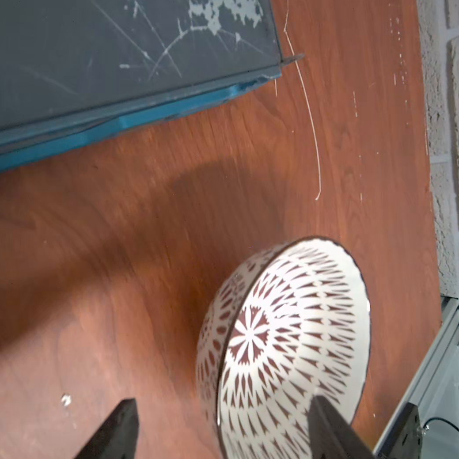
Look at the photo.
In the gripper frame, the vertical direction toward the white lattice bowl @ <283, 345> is down.
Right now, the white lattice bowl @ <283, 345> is 10 cm from the gripper tips.
